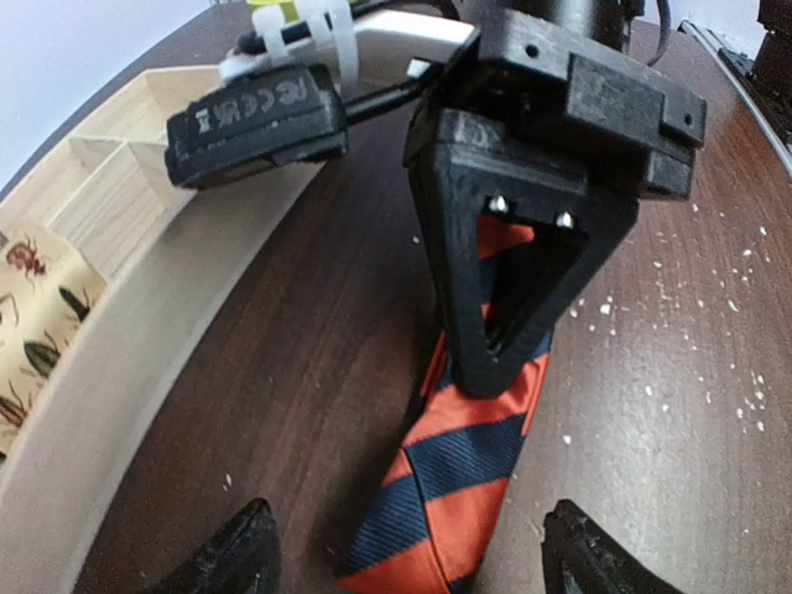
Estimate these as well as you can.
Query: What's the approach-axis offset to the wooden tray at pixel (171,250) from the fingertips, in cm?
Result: 7.1 centimetres
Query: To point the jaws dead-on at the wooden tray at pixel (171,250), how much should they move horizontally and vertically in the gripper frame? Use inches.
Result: 3.5 inches to the left, 2.0 inches up
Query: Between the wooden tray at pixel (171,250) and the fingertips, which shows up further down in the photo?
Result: the fingertips
